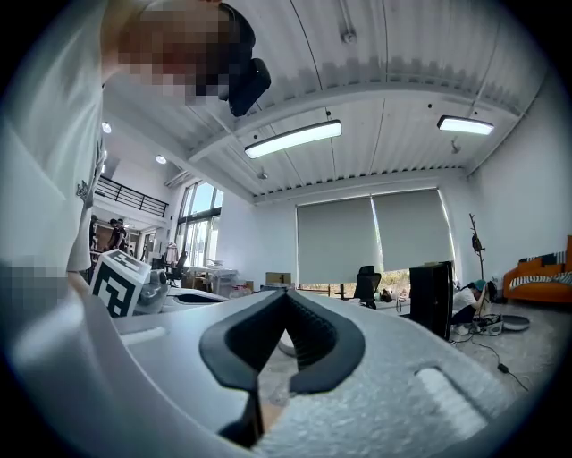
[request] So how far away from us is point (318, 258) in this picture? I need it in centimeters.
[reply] around 265.5 cm
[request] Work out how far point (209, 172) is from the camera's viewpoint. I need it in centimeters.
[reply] around 206.1 cm
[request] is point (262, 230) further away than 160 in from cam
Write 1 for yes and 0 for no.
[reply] 0
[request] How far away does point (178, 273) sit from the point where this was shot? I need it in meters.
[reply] around 2.908 m
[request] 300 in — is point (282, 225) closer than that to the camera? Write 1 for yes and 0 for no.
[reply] 1
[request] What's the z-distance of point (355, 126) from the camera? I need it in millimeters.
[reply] around 1404 mm
